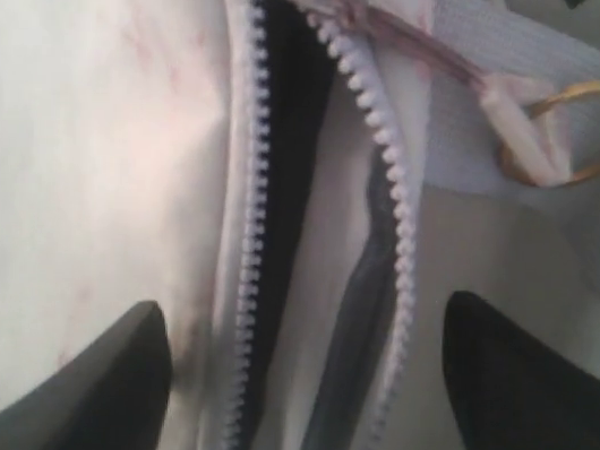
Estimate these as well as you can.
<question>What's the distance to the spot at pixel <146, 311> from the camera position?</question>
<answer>11.1 cm or so.</answer>
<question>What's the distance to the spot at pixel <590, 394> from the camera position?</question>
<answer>7.9 cm or so.</answer>
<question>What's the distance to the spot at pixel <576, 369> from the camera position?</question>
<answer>8.5 cm or so.</answer>
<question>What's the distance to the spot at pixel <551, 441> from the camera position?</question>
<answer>7.1 cm or so.</answer>
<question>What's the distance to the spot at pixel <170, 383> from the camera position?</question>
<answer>11.1 cm or so.</answer>
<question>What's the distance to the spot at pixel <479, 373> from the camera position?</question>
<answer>9.3 cm or so.</answer>
